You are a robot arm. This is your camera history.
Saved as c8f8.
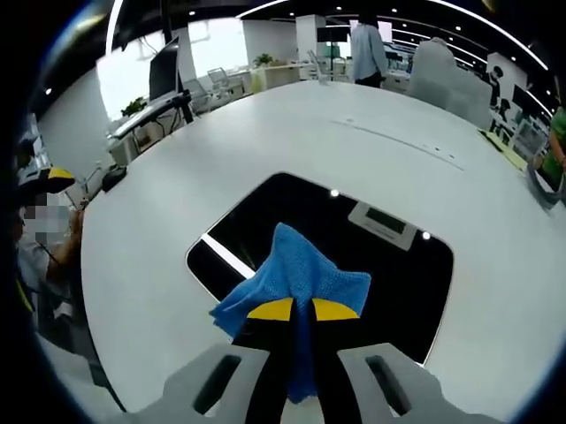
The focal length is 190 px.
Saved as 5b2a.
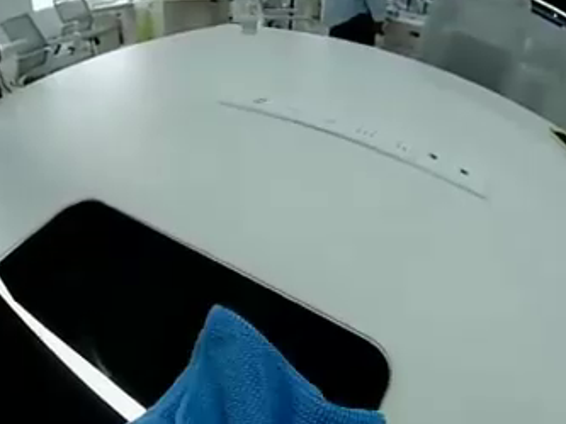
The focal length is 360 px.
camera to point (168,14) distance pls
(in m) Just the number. 3.540
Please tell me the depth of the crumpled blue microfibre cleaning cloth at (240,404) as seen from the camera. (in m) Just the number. 0.113
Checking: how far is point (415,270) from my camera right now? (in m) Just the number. 0.224
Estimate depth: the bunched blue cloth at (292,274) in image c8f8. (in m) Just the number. 0.124
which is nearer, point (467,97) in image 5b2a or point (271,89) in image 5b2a point (271,89) in image 5b2a
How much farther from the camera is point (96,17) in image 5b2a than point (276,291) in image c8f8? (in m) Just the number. 3.266
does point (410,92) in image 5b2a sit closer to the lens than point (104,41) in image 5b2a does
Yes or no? yes
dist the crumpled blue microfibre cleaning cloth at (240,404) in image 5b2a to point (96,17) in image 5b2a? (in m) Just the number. 4.595
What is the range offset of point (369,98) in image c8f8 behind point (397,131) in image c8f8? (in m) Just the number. 0.206
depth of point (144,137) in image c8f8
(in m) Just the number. 2.731
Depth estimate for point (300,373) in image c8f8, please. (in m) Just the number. 0.084
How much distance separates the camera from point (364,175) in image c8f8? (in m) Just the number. 0.240
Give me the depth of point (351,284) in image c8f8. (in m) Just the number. 0.121
